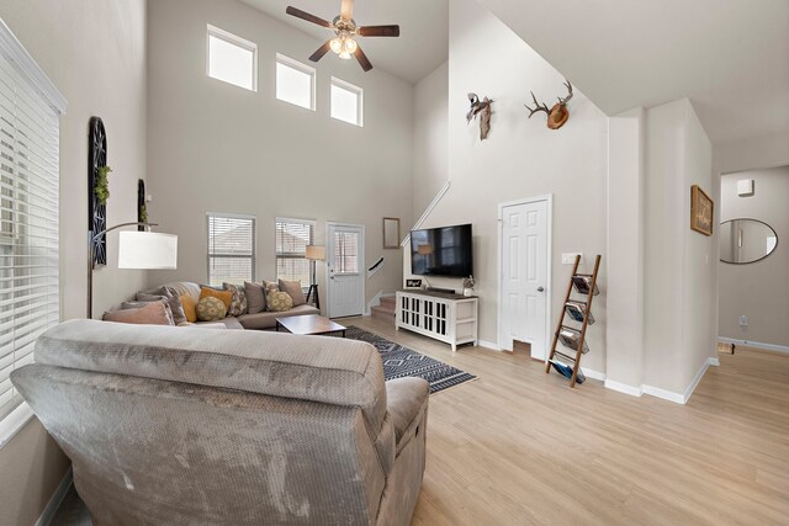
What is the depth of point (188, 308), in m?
3.98
